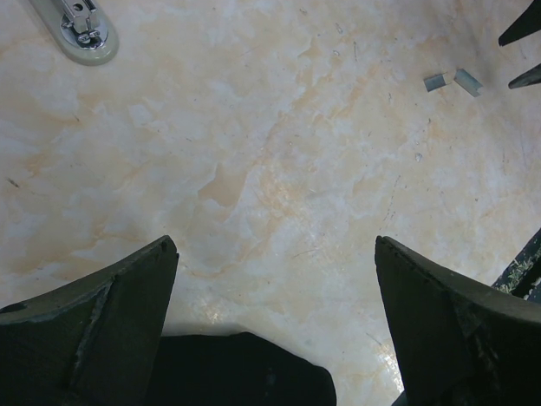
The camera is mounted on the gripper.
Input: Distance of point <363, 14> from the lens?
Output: The depth is 32.7 centimeters.
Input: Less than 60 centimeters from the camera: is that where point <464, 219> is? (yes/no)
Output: yes
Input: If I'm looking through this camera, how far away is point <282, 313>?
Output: Somewhere near 26.9 centimeters.
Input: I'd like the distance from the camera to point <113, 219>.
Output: 23.1 centimeters, roughly.
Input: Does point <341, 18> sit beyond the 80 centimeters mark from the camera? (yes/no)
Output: no
